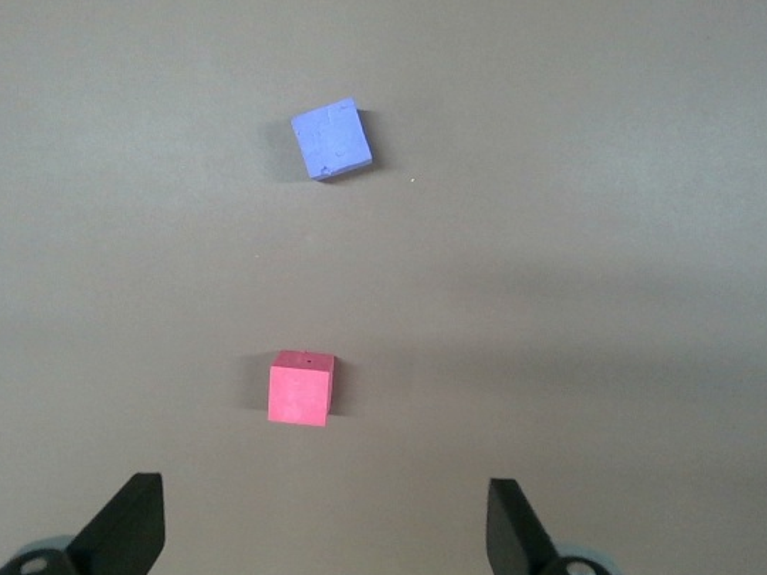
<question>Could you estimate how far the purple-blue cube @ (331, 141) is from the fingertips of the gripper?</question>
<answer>about 406 millimetres</answer>
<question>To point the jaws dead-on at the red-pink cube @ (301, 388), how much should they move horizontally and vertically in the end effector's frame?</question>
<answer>left 50 millimetres / down 59 millimetres</answer>
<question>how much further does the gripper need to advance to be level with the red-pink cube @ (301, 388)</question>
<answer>about 384 millimetres</answer>
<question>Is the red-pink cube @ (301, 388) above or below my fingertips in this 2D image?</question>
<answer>above</answer>
